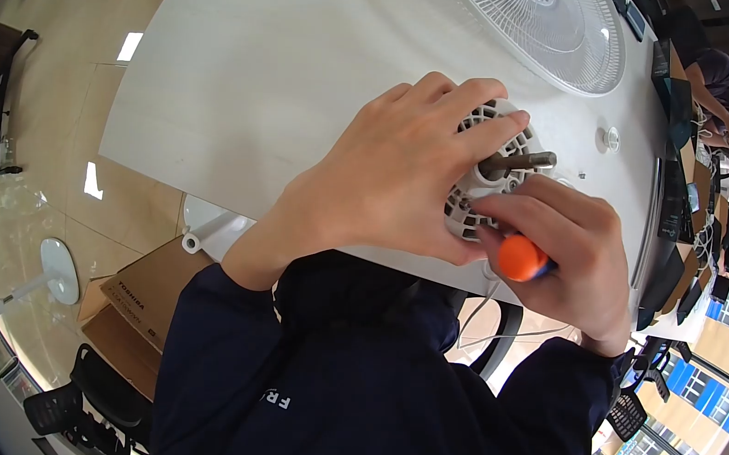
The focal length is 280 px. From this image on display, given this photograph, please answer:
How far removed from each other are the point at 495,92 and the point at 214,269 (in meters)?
0.35

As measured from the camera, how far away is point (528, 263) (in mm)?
136

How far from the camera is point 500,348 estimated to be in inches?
21.77

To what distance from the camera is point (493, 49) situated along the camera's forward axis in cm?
31.3

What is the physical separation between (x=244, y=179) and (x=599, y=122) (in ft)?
2.02

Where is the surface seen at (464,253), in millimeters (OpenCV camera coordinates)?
(70, 19, 192)

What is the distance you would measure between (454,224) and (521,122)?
93 millimetres

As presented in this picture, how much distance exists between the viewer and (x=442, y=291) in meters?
0.56

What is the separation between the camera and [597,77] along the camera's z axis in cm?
31.1

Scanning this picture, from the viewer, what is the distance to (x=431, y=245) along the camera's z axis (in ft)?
0.59

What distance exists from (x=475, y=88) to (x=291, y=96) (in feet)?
0.68

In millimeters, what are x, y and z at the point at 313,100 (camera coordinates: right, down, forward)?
(-58, -141, 290)

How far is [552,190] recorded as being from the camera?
0.13 meters

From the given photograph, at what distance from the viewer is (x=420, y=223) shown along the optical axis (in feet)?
0.57

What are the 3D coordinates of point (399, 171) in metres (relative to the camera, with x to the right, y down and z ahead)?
(0.020, -0.032, 0.159)

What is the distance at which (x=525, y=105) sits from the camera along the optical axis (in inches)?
13.37
